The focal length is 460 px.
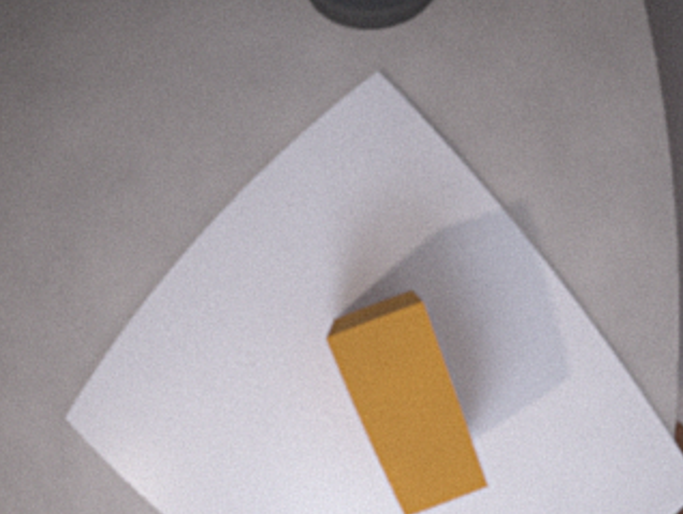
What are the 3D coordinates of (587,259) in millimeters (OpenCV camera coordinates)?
(163, -4, 278)

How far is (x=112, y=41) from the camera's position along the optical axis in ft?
0.962

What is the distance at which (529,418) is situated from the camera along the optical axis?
0.281 meters

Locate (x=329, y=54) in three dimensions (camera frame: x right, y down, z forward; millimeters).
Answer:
(-13, -132, 285)

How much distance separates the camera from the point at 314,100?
0.938 ft

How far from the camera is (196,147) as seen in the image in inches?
11.47

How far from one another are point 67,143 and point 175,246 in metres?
0.123

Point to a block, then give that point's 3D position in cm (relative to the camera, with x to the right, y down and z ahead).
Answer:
[407,403], at (3.3, 7.5, 22.6)

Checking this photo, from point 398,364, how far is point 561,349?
0.426 ft

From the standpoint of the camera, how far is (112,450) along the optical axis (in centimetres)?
29.9

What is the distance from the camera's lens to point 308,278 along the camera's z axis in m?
0.287

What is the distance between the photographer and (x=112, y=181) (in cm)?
29.5

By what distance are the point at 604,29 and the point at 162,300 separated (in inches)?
14.11

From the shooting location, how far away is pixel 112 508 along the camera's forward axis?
305 mm
